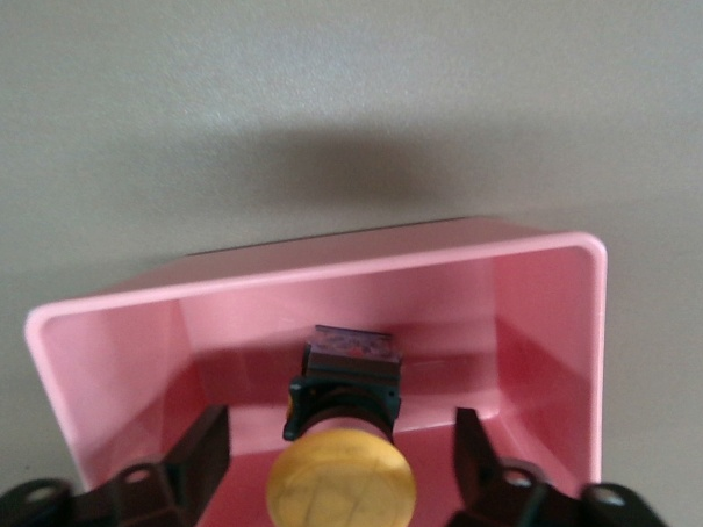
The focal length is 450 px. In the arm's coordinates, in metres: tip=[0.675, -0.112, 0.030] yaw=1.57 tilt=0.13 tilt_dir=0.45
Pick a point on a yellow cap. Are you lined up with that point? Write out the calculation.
Yellow cap: at (342, 481)
Where the gripper would land: (345, 382)
Error right in the picture ≈ 0.000 m
Error up in the picture ≈ 0.017 m (measured in the arm's xy plane; from this camera angle, the point appears below the landing spot)
Picture right, in the arm's axes = (cos(yaw), sin(yaw)) = (cos(1.57), sin(1.57)) = (0.001, 1.000)
Picture up, in the arm's axes = (-sin(yaw), cos(yaw)) = (-1.000, 0.001)
Move = error right · picture right + error up · picture up = 0.000 · (0.001, 1.000) + 0.017 · (-1.000, 0.001) = (-0.017, 0.000) m
New position = tip + move = (0.675, -0.112) + (-0.017, 0.000) = (0.658, -0.112) m
Distance to move = √((-0.017)² + 0.000²) = 0.017 m
Lined up (within 0.02 m)? 0.017 < 0.02, so yes
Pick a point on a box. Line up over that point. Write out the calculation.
Box: at (489, 303)
Where the gripper would land: (345, 382)
Error right in the picture ≈ 0.062 m
Error up in the picture ≈ 0.034 m
Picture right, in the arm's axes = (cos(yaw), sin(yaw)) = (cos(1.57), sin(1.57)) = (0.001, 1.000)
Picture up, in the arm's axes = (-sin(yaw), cos(yaw)) = (-1.000, 0.001)
Move = error right · picture right + error up · picture up = 0.062 · (0.001, 1.000) + 0.034 · (-1.000, 0.001) = (-0.034, 0.062) m
New position = tip + move = (0.675, -0.112) + (-0.034, 0.062) = (0.641, -0.050) m
Distance to move = √((-0.034)² + 0.062²) = 0.071 m
Lined up to begin with (within 0.02 m)? 0.071 ≥ 0.02, so no
